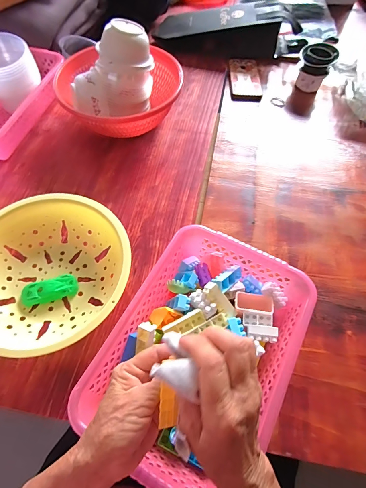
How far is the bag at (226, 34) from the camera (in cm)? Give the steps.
Edges: (156, 27), (298, 26)
True span parallel to the image plane ≈ 38.2 cm
Span in pixels = √((298 - 156)² + (27 - 26)²) = 142 px
Focal length ≈ 300 px
Depth = focal length × true span / span in pixels = 300 × 38.2 / 142 = 80.7 cm
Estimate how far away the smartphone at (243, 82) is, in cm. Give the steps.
Edges: (246, 59), (246, 101)
True span parallel to the image plane ≈ 10.7 cm
Span in pixels = 101 - 59 = 42 px
Depth = focal length × true span / span in pixels = 300 × 10.7 / 42 = 76.4 cm
